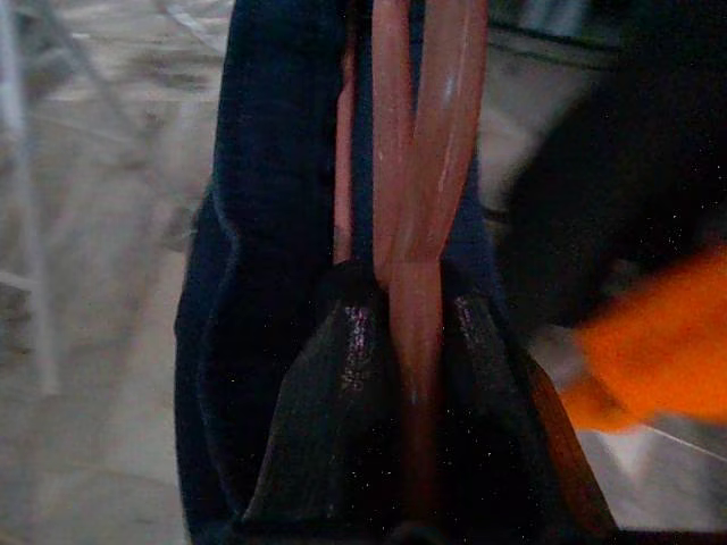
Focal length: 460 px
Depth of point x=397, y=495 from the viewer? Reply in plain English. In camera coordinates, point x=397, y=495 has a depth of 63 mm.
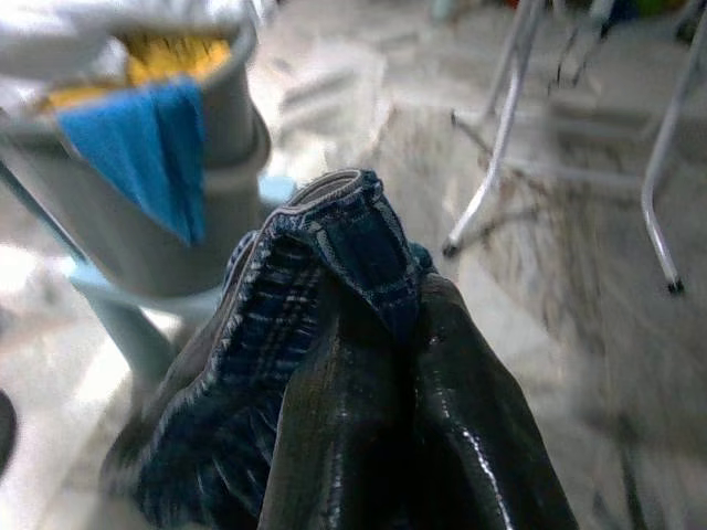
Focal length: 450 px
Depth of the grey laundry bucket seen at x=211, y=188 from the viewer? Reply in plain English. In camera coordinates, the grey laundry bucket seen at x=211, y=188 has a depth of 444 mm.
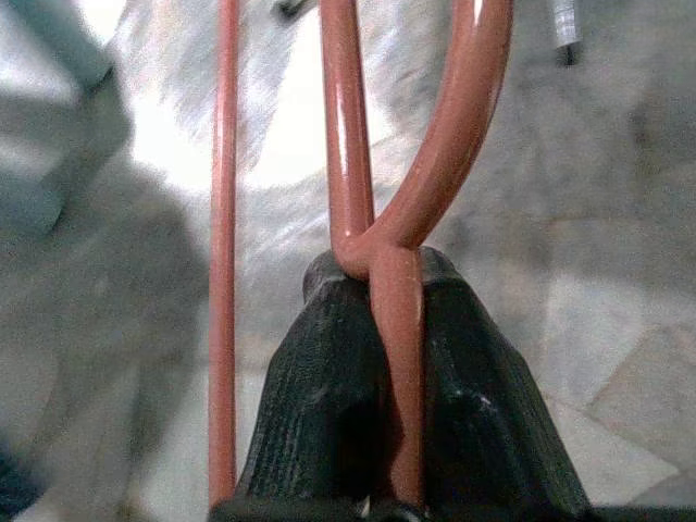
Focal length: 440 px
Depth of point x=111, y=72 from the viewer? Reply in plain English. In camera coordinates, point x=111, y=72 has a depth of 757 mm.
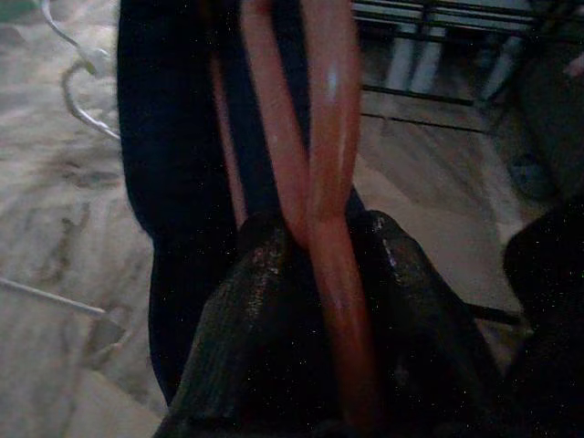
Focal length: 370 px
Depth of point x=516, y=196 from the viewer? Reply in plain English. In camera coordinates, point x=516, y=196 has a depth of 1037 mm.
